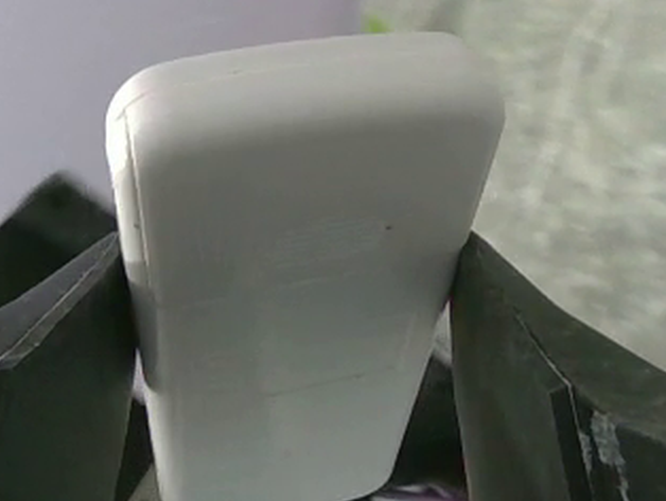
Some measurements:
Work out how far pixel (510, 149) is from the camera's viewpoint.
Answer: 0.511 meters.
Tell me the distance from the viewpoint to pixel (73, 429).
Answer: 0.107 meters.
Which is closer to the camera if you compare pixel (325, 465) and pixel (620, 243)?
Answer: Pixel (325, 465).
